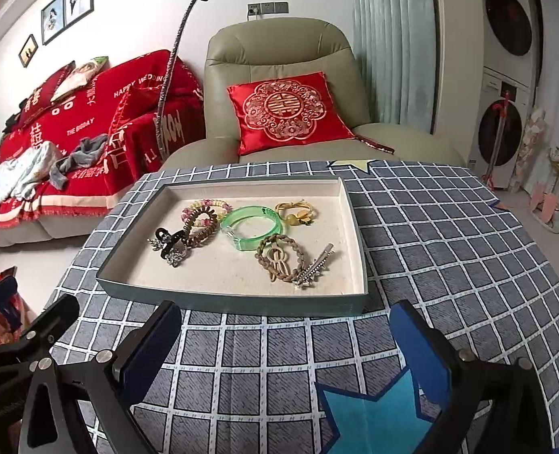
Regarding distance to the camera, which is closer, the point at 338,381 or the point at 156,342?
the point at 156,342

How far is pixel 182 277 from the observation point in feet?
0.853

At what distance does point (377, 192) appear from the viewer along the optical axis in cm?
37.5

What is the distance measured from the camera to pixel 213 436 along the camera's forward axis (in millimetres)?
132

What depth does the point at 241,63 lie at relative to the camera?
37.98 inches

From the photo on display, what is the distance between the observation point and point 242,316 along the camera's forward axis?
22.1 cm

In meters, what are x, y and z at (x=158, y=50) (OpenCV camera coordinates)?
(-0.761, -1.111, 1.126)

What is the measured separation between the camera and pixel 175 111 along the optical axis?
3.505ft

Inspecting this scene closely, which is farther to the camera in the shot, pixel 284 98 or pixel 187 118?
pixel 187 118

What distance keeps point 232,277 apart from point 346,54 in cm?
121.3

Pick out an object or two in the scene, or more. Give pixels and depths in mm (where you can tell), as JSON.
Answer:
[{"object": "braided tan ring", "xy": [281, 258]}, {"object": "green bangle", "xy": [250, 225]}, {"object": "blue star", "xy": [371, 420], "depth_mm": 134}, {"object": "shallow grey tray", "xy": [226, 302], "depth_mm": 208}, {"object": "silver clip", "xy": [316, 266], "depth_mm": 251}, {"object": "checked grey cloth", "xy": [452, 263], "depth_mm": 243}]

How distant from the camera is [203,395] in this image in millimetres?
160

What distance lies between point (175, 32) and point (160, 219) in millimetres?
1598

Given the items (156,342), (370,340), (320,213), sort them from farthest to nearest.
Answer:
(320,213), (370,340), (156,342)

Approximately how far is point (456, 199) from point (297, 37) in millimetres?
1054

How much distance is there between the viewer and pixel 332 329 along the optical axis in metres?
0.203

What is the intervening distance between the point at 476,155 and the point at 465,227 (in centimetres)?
138.6

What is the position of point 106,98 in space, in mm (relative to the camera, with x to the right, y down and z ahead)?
(-1117, -839, 1152)
